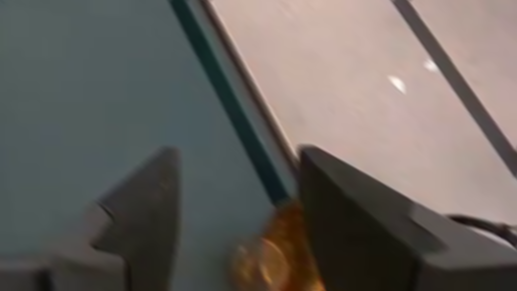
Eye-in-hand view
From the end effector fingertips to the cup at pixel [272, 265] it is 10 inches.
